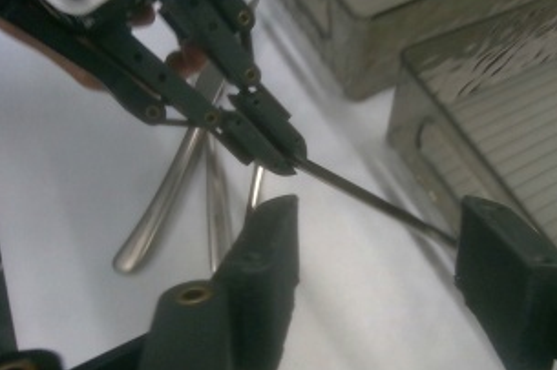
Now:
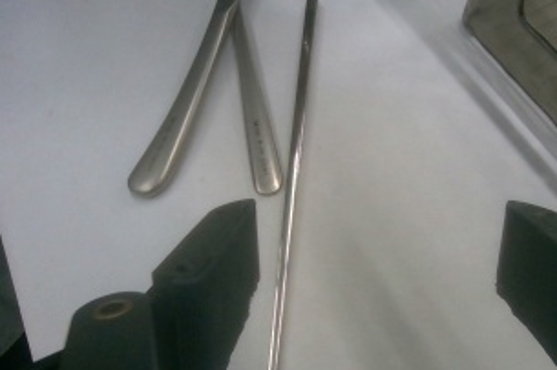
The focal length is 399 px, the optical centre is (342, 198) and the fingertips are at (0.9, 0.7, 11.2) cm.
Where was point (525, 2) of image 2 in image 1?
[420, 138]
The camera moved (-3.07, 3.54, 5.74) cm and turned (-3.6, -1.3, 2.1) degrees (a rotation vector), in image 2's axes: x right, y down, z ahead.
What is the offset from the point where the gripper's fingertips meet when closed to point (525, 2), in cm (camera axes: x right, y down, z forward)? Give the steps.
Same point in image 1: (420, 138)
Lens distortion: small
With the camera's turn undone = (420, 138) rotated by (3.6, 1.3, -2.1) degrees = (428, 109)
Parallax in y = 109 - 2 = 107 px
Pixels from centre = 109 - 198 = -89 px
Depth = (focal length * move down - pixels from centre * move ahead) / parallax = (399 * 3.54 - (-89) * 5.74) / 107 = (1412.46 - (-510.86)) / 107 = 1923.32 / 107 = 18.0 cm
Right of the camera = (x - centre x) * depth / focal length = (525 - 342) * 18.0 / 399 = 8.3 cm
Down from the camera = (y - centre y) * depth / focal length = (2 - 198) * 18.0 / 399 = -8.8 cm
Offset = (right, down, depth) - fingertips = (8.3, -8.8, 18.0) - (0.9, 0.7, 11.2) = (7.4, -9.5, 6.8) cm
Would closing now pinch that exact spot? no
